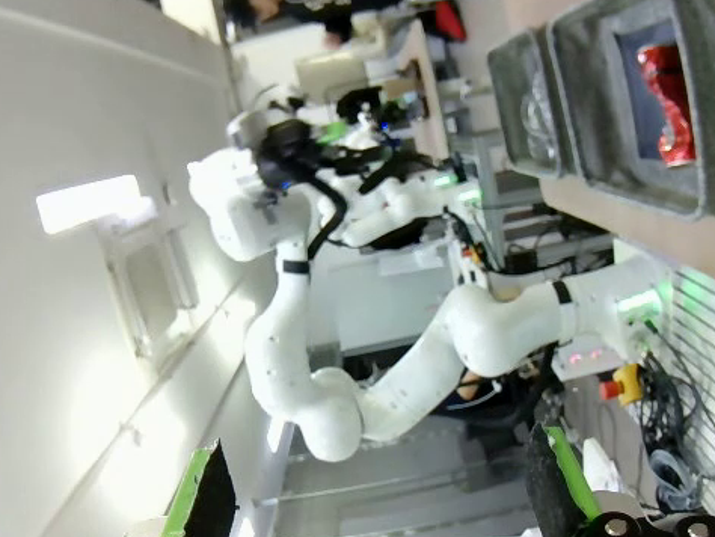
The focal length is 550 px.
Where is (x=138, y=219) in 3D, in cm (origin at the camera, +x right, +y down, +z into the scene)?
(-144.4, -33.6, 344.2)

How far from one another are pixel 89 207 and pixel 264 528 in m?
2.650

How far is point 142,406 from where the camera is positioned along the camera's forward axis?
109.95 inches

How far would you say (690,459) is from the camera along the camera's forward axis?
839 millimetres

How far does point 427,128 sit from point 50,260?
1924 mm

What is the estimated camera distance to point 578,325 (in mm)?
937

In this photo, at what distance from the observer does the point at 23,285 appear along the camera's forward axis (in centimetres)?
211.0

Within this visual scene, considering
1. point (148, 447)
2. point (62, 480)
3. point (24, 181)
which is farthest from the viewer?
point (148, 447)

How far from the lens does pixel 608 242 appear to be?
8.190ft

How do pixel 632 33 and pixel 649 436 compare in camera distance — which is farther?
pixel 649 436

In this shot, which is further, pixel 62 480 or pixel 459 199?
pixel 459 199

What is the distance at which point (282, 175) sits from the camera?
0.770 meters

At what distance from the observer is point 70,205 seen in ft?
8.747

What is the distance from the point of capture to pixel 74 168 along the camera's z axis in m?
2.773

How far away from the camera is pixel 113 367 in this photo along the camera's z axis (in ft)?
8.723

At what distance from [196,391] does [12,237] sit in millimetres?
1851

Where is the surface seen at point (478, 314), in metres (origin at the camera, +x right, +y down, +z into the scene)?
(0.205, 0.077, 0.916)

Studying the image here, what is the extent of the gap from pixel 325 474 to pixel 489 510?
147.2 cm

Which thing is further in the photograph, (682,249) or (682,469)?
(682,469)

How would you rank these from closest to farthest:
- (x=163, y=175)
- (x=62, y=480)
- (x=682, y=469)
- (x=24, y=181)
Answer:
(x=682, y=469), (x=62, y=480), (x=24, y=181), (x=163, y=175)

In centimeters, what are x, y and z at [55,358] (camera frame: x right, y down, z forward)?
(-135.8, 38.5, 219.9)

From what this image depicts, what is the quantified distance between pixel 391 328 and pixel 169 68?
3.418 meters

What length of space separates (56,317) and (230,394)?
81.05 inches
